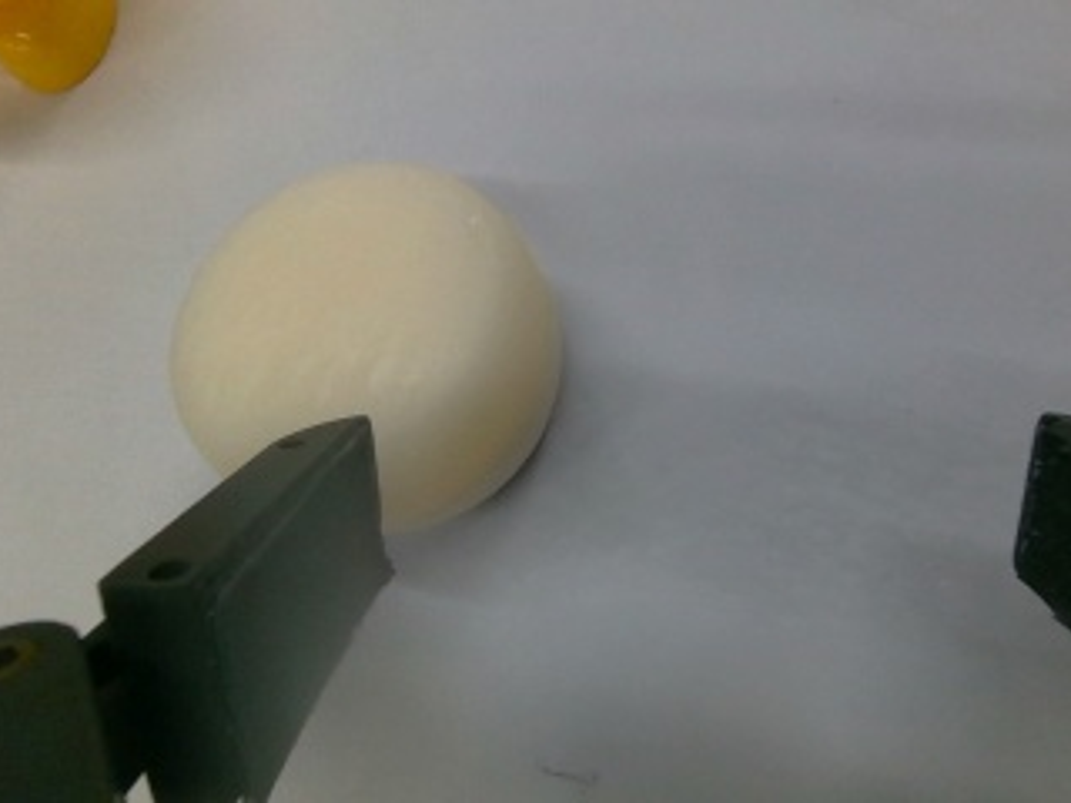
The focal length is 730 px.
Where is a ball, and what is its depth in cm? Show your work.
Pixel: (366, 342)
Edge pixels: (196, 280), (556, 397)
Size in pixels = sqrt((556 - 196)**2 + (397 - 280)**2) = 379 px
Physical size ~ 6.7 cm
Distance from the camera = focal length * physical size / size in pixels = 730 * 6.7 / 379 = 12.9 cm
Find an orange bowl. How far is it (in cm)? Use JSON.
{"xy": [25, 38], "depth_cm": 20.0}
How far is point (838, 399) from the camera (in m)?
0.14
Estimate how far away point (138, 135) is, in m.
0.20
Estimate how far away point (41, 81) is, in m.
0.21
